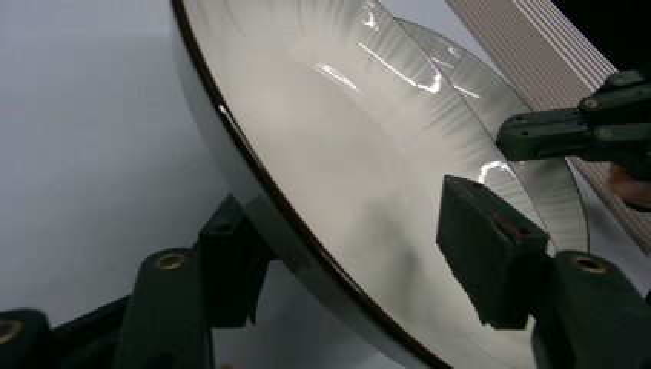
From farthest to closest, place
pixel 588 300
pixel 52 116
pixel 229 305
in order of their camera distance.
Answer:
pixel 52 116 > pixel 229 305 > pixel 588 300

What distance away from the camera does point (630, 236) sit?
27.5 centimetres

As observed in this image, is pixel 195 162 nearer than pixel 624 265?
Yes

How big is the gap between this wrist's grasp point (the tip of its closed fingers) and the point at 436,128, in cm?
12.4

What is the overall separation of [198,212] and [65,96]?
7.6 centimetres

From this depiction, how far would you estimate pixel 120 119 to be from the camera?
0.481 ft

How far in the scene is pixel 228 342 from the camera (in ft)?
0.394

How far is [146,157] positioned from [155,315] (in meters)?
0.108

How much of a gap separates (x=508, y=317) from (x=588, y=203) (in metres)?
0.264

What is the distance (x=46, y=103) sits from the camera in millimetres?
137

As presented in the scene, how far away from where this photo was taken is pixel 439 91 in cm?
21.6

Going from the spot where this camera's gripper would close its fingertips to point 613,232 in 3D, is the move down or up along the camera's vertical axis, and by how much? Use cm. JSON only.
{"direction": "down", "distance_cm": 3.1}

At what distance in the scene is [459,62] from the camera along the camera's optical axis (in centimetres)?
21.8

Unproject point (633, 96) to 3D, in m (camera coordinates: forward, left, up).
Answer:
(0.171, -0.159, 0.046)

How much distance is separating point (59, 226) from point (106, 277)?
0.083 feet

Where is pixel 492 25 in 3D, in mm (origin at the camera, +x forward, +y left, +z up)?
(368, -185, 177)

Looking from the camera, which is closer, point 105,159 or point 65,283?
point 65,283

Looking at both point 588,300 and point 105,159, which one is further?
point 105,159

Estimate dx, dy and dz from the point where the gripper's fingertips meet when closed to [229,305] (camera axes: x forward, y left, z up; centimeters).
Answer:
(-3.6, 3.2, -2.1)

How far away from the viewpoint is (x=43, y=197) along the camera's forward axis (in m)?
0.120

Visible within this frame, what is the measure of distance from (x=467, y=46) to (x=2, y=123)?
0.341m

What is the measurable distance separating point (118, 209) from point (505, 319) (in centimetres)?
13.3

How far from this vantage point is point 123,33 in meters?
0.169

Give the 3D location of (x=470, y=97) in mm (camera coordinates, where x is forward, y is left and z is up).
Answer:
(215, -93, 56)

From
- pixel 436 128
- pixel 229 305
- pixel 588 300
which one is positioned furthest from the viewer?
pixel 436 128

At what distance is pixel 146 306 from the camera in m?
0.055

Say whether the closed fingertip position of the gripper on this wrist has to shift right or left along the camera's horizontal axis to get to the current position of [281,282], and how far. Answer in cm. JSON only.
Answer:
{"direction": "left", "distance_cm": 2.8}
